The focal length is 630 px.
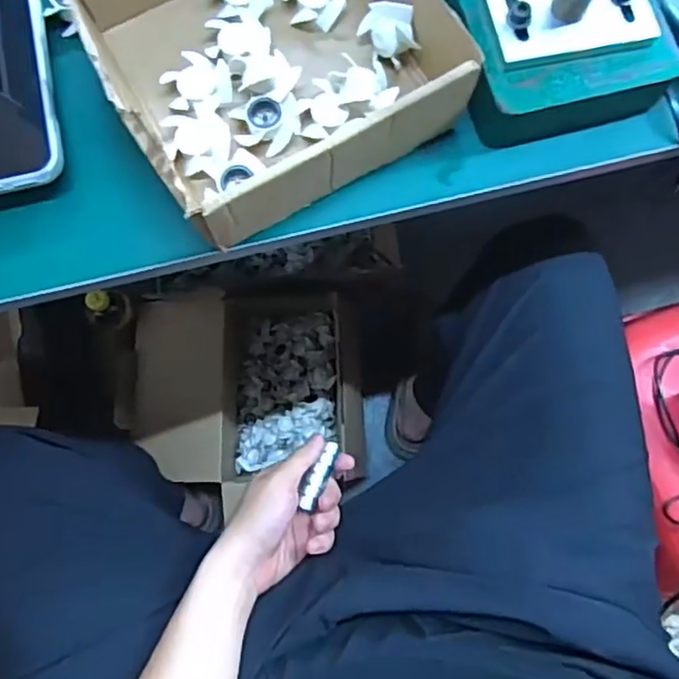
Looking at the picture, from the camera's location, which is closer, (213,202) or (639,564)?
(213,202)

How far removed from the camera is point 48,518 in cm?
53.7

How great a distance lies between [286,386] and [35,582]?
0.579m

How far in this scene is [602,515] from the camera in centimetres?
51.7

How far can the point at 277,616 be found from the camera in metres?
0.537

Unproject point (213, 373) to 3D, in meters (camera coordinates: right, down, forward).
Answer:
(-0.183, 0.047, 0.918)

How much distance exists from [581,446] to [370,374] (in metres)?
0.638

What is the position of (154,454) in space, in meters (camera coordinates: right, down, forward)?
(-0.267, 0.162, 0.918)

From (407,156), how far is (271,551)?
0.332 metres

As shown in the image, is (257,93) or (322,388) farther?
(322,388)

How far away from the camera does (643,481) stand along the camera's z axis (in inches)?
21.84

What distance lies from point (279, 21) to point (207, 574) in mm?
418

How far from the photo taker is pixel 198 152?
40.0 cm

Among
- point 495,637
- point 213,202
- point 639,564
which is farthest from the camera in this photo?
point 639,564

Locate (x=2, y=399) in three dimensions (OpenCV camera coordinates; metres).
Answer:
(-0.492, 0.085, 0.919)

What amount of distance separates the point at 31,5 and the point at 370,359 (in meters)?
0.830

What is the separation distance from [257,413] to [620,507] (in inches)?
25.71

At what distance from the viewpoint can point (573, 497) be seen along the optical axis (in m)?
0.514

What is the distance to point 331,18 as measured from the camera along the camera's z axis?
423 mm

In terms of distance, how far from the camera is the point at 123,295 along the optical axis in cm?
96.3

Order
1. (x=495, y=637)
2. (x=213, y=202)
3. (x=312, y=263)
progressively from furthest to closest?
(x=312, y=263) → (x=495, y=637) → (x=213, y=202)

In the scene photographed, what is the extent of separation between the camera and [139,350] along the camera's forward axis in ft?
3.167
